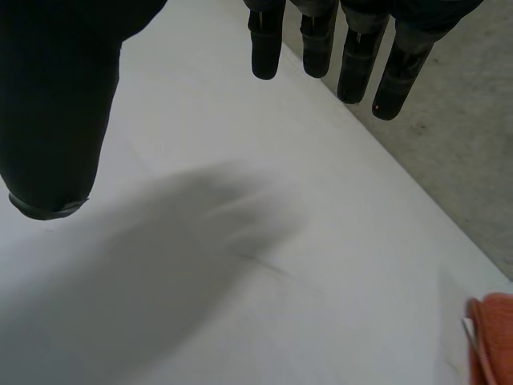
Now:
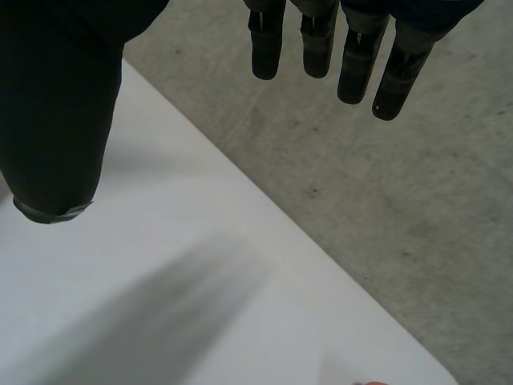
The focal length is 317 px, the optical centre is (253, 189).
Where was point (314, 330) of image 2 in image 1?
[427, 248]
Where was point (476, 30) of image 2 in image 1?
out of view
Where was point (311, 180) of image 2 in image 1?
[420, 116]
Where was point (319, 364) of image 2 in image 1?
[435, 275]
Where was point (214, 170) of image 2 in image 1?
[322, 99]
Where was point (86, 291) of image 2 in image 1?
[251, 163]
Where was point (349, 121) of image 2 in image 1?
[476, 51]
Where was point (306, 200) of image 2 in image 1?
[411, 137]
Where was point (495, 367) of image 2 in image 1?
out of view
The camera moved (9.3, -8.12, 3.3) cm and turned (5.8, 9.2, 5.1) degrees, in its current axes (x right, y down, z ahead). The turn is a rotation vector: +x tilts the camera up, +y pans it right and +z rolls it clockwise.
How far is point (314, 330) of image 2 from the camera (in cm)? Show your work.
In image 1: (427, 248)
Lens distortion: small
Without the rotation = (427, 248) rotated by (-5.8, -9.2, -5.1) degrees = (374, 264)
Shift in y = 264 - 330 = -66 px
Pixels from centre = 264 - 189 = 75 px
Depth = (focal length * move down - pixels from centre * move ahead) / shift = (317 * (-8.12) - 75 * 3.3) / (-66) = (-2574.04 - 247.5) / (-66) = -2821.54 / (-66) = 42.8 cm
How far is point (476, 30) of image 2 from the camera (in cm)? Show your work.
In image 1: out of view, so can't triangulate
Depth: about 46.9 cm
